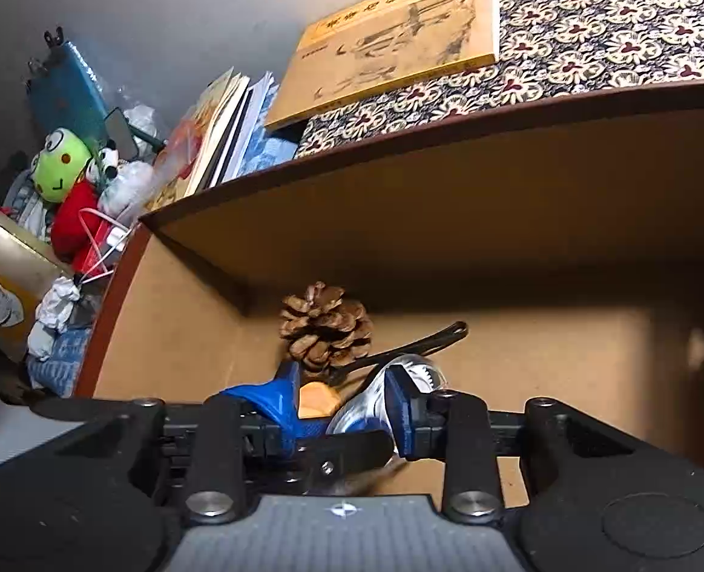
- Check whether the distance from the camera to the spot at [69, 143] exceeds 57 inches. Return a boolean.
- false
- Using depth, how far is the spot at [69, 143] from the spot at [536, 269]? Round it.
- 28 inches
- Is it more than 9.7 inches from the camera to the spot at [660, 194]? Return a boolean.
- false
